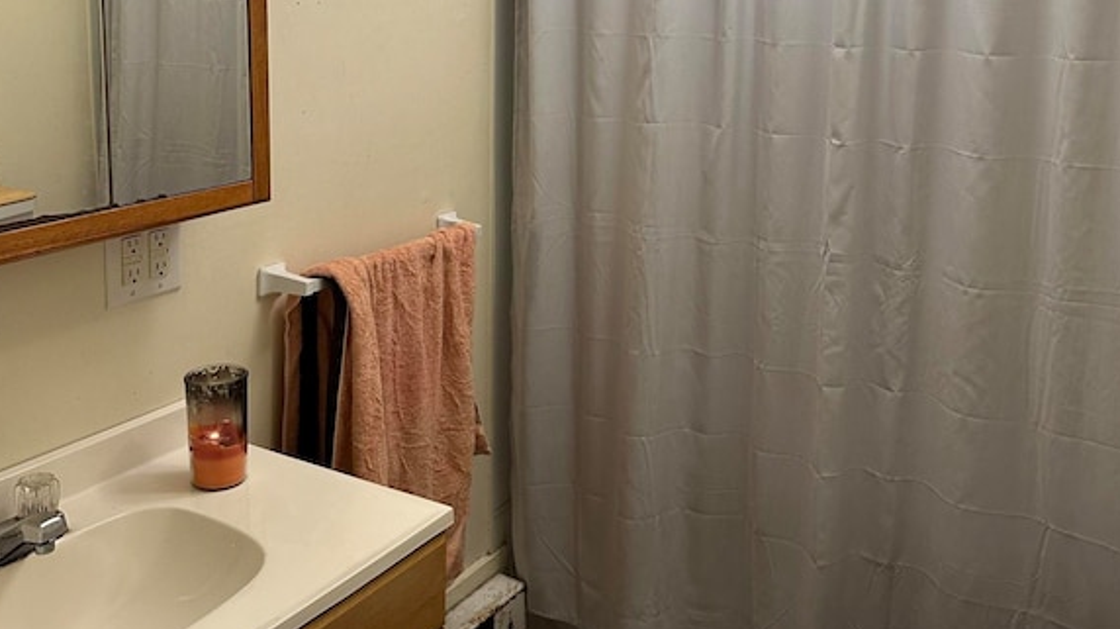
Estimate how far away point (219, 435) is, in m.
1.729
